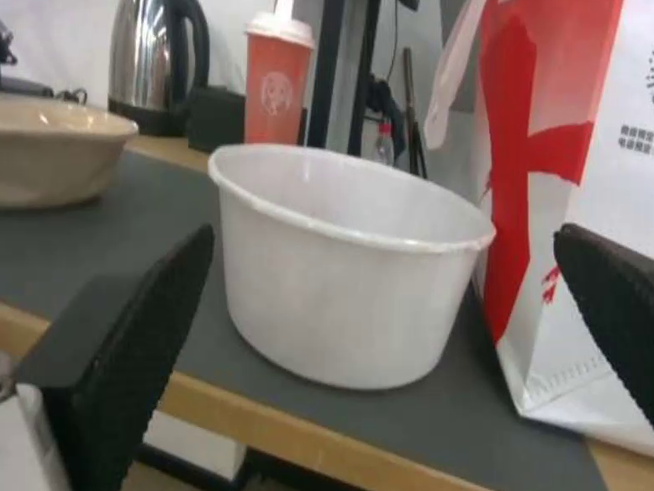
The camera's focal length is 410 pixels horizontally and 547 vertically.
Question: Work out whether point column 591, row 112 or point column 156, row 475 is the more distant one.
Answer: Point column 156, row 475.

Question: Farther one, point column 199, row 382 or point column 53, row 352?
Answer: Point column 199, row 382.

Question: Is point column 331, row 71 more in the foreground than point column 115, row 248? Reply YES or NO.
Answer: NO.

Question: How far away from the viewer does point column 290, row 308 sit?
Answer: 26.6cm.

